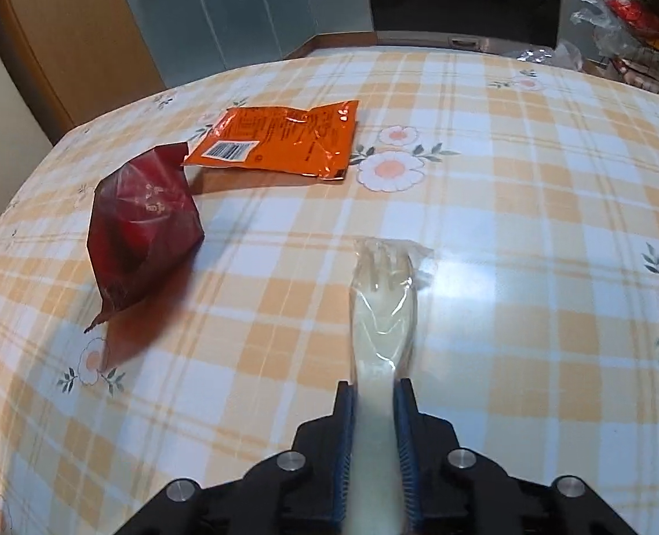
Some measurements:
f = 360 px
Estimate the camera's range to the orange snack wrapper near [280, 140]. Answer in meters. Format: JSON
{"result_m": 0.23}
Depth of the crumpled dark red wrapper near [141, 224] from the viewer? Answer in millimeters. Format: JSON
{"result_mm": 179}
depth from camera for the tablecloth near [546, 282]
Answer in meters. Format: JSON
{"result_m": 0.14}
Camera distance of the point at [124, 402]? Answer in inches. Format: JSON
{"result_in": 6}
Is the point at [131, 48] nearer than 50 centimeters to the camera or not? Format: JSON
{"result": false}
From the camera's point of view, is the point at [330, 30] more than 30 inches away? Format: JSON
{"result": true}
